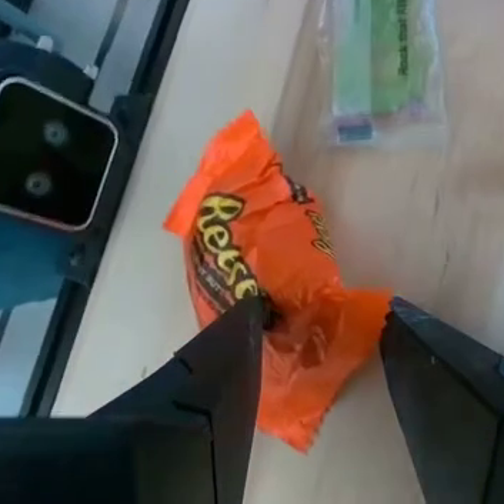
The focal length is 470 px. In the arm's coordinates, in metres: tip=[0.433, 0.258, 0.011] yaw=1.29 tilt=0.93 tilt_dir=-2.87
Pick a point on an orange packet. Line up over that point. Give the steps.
Orange packet: pixel (249, 247)
Spot straight below the gripper: (334, 325)
Gap right in the picture ≈ -0.013 m
Gap up in the picture ≈ 0.017 m
Picture right, in the arm's axes = (cos(yaw), sin(yaw)) = (cos(1.29), sin(1.29)) = (0.277, 0.961)
Picture up, in the arm's axes = (-sin(yaw), cos(yaw)) = (-0.961, 0.277)
Move = gap right × picture right + gap up × picture up = -0.013 × (0.277, 0.961) + 0.017 × (-0.961, 0.277) = (-0.020, -0.008) m
New position = tip + move = (0.433, 0.258) + (-0.020, -0.008) = (0.413, 0.250) m
Length of the move = √((-0.020)² + (-0.008)²) = 0.022 m
Lined up to begin with (within 0.02 m)? 0.022 ≥ 0.02, so no
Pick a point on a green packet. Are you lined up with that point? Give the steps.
Green packet: pixel (384, 54)
Spot straight below the gripper: (334, 325)
Gap right in the picture ≈ 0.018 m
Gap up in the picture ≈ 0.074 m
Picture right, in the arm's axes = (cos(yaw), sin(yaw)) = (cos(1.29), sin(1.29)) = (0.277, 0.961)
Picture up, in the arm's axes = (-sin(yaw), cos(yaw)) = (-0.961, 0.277)
Move = gap right × picture right + gap up × picture up = 0.018 × (0.277, 0.961) + 0.074 × (-0.961, 0.277) = (-0.066, 0.038) m
New position = tip + move = (0.433, 0.258) + (-0.066, 0.038) = (0.367, 0.296) m
Length of the move = √((-0.066)² + 0.038²) = 0.076 m
Lined up (within 0.02 m)? 0.076 ≥ 0.02, so no
